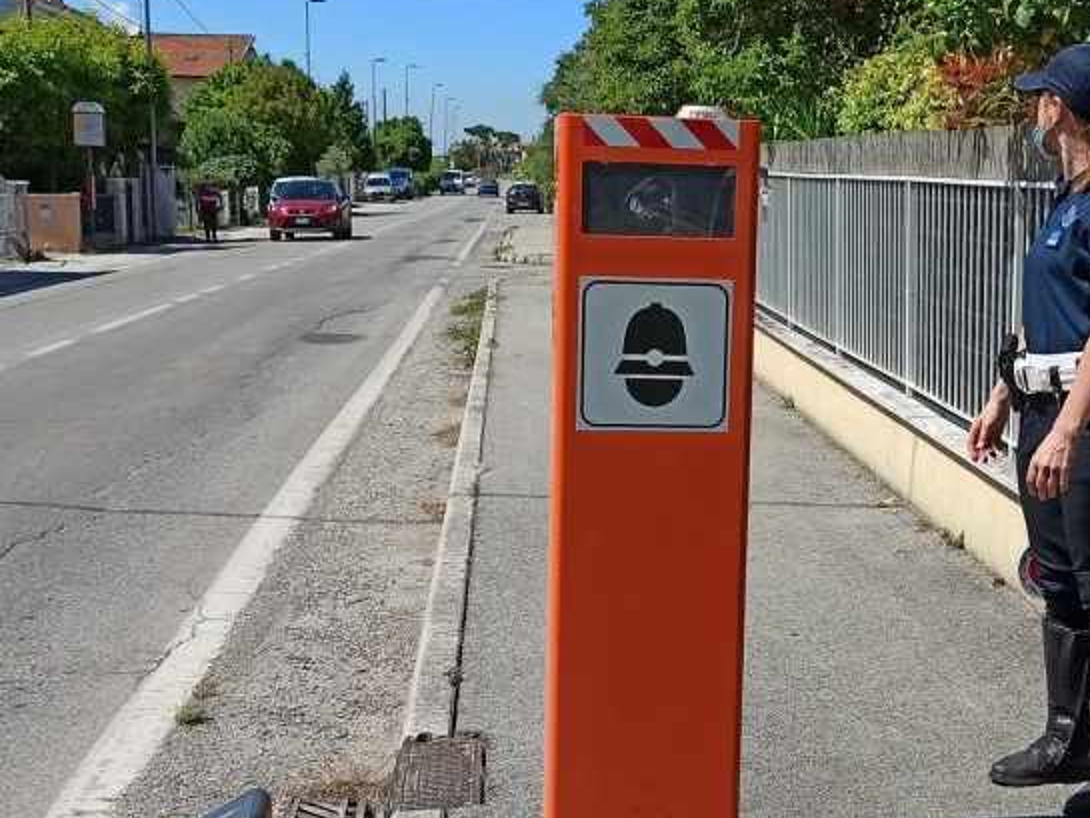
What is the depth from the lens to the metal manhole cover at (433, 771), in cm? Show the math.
Edge pixels: (392, 775), (486, 774)
Actual span across the view ≈ 26.6 cm
Span in the image = sqrt((486 - 392)^2 + (775 - 774)^2) = 94 px
Focal length ≈ 1610 px
Distance from the camera = focal length * actual span / span in the image = 1610 * 26.6 / 94 = 455.6 cm
